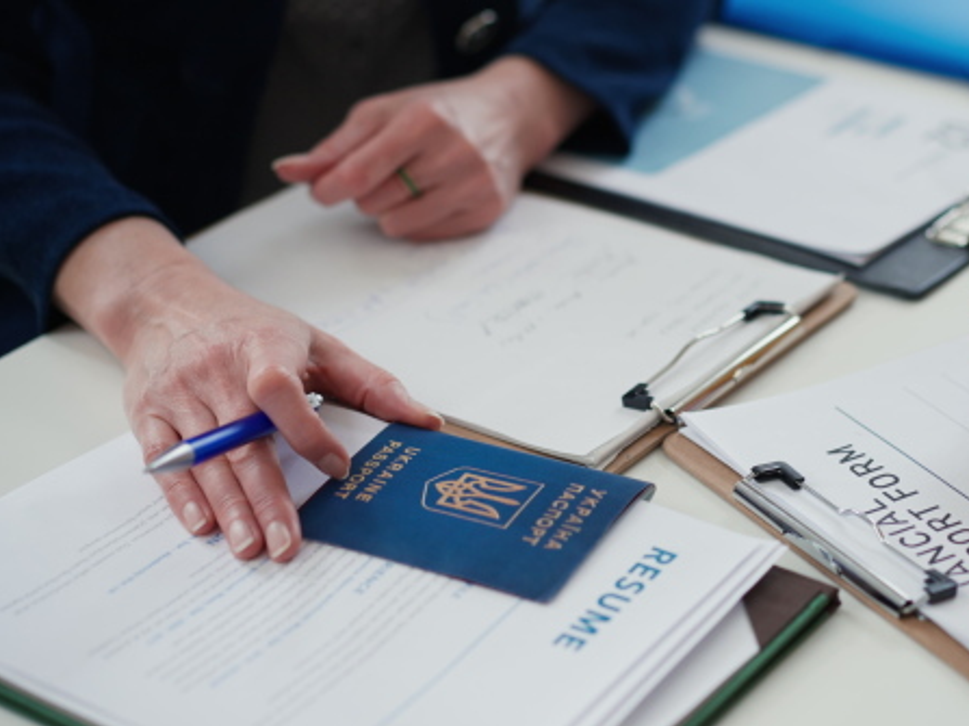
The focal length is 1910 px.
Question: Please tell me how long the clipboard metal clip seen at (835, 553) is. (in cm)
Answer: 9.8

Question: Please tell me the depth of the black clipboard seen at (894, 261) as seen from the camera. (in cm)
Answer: 101.9

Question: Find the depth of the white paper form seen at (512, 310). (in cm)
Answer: 98.8

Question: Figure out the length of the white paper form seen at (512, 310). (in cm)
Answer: 32.9

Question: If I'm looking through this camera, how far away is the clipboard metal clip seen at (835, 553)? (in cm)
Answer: 79.5

